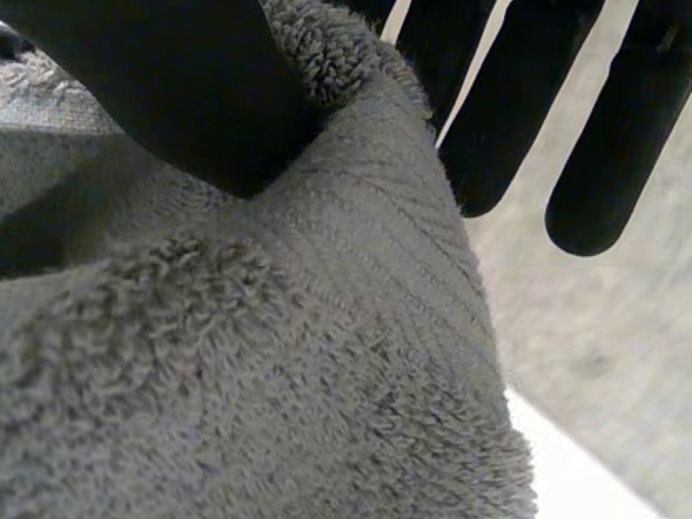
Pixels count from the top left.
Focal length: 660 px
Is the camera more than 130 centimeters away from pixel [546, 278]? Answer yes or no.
No
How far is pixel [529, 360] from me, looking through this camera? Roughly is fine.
63 centimeters
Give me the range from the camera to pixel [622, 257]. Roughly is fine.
58 centimeters
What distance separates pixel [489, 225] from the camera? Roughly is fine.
64 centimeters
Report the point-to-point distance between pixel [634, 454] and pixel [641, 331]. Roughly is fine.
11 centimeters
